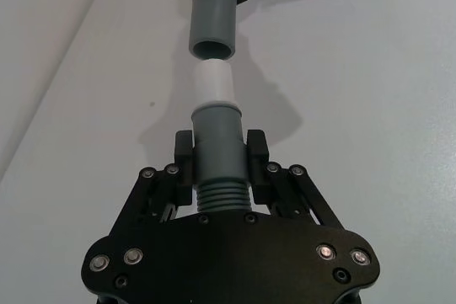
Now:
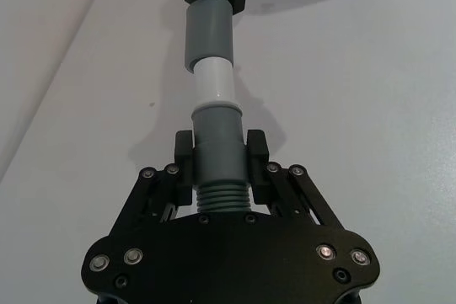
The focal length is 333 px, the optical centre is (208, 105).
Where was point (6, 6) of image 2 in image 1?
[6, 7]
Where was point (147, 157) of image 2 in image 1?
[148, 158]
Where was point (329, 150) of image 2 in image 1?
[330, 150]
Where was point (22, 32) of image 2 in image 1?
[22, 33]
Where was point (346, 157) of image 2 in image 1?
[346, 157]
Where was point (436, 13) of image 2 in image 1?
[436, 12]
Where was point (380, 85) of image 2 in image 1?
[381, 85]
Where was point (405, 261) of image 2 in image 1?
[406, 261]
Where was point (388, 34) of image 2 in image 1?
[388, 33]
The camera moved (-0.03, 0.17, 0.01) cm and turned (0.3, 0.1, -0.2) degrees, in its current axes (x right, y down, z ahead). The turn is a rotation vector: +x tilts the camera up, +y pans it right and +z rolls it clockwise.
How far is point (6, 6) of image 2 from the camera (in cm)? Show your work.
Match in image 1: (6, 7)
Lens distortion: small
Without the rotation = (6, 7) rotated by (-0.3, -0.1, 0.2) degrees = (6, 8)
Parallax in y = 8 - 6 = 2 px, too small to triangulate
Estimated depth ≈ 35.4 cm
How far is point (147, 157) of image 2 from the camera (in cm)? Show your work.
Match in image 1: (148, 158)
Lens distortion: small
Without the rotation = (148, 158) rotated by (-0.3, -0.1, 0.2) degrees = (147, 160)
Parallax in y = 160 - 157 = 3 px, too small to triangulate
Estimated depth ≈ 29.3 cm
